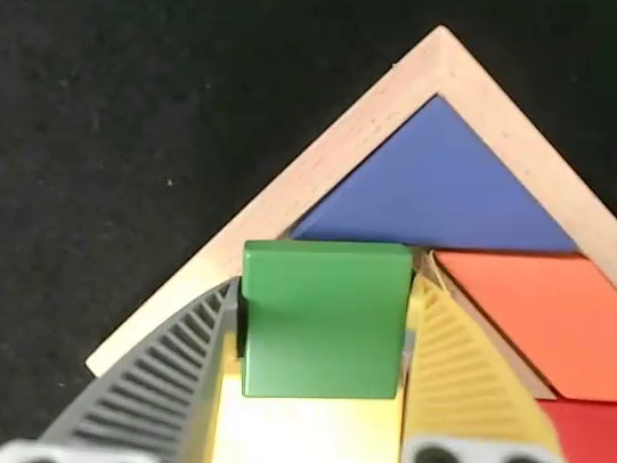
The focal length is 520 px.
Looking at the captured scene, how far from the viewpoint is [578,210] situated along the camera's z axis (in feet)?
0.41

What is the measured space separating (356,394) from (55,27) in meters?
0.11

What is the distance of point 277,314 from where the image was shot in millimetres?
118

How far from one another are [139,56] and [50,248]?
55 millimetres

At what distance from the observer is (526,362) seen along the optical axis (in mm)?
134

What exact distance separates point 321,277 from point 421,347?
0.086ft

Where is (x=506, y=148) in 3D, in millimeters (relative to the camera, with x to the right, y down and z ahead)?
(46, -19, 122)

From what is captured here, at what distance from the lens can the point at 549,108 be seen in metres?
0.12

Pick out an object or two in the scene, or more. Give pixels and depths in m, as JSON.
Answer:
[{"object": "green square block", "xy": [325, 341], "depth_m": 0.121}, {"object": "square wooden tray", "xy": [313, 171], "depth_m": 0.126}]

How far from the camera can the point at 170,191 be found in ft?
0.42

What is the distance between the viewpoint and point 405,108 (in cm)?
12.1

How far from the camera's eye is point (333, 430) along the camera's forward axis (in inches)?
5.59

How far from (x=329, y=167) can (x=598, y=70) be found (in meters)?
0.06

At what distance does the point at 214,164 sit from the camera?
12.7 cm

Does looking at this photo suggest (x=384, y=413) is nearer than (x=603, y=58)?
No

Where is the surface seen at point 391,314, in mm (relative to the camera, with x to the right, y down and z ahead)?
(19, 19, 120)

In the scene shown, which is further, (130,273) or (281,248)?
(130,273)
